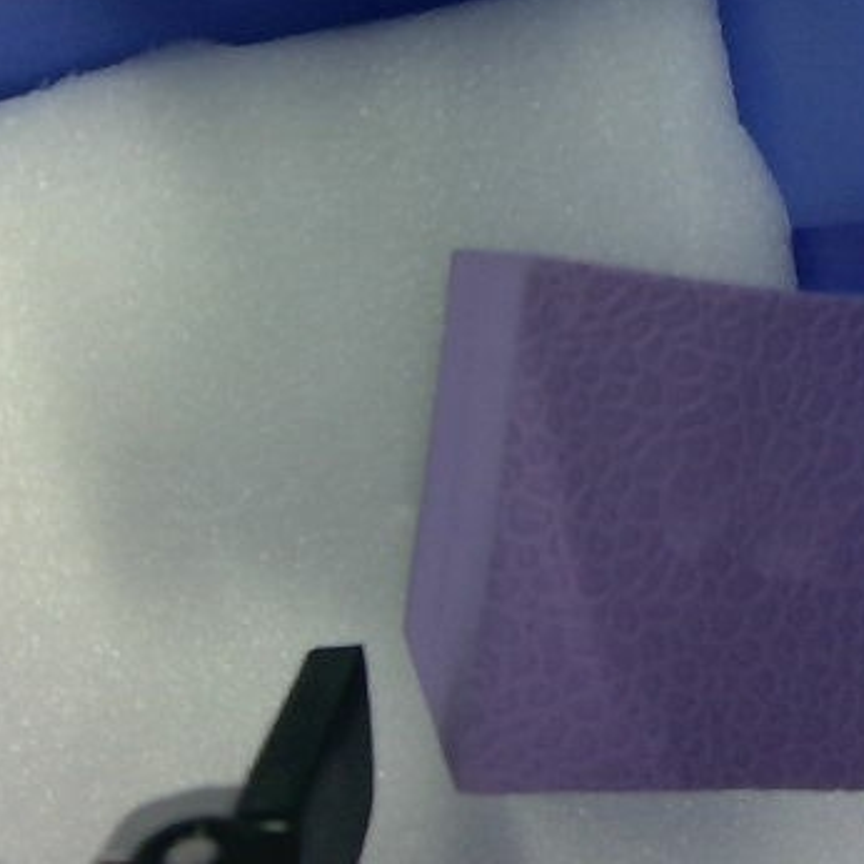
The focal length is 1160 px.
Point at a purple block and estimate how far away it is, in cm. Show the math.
Location: (705, 530)
Edge pixels: (663, 790), (725, 284)
Apparent span = √((725 − 663)² + (790 − 284)²) = 510 px
Physical span ≈ 5.9 cm
Distance from the camera = focal length × physical span / apparent span = 1160 × 5.9 / 510 = 13.4 cm
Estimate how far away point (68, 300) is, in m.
0.172
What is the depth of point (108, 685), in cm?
17.4
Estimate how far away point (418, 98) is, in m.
0.185
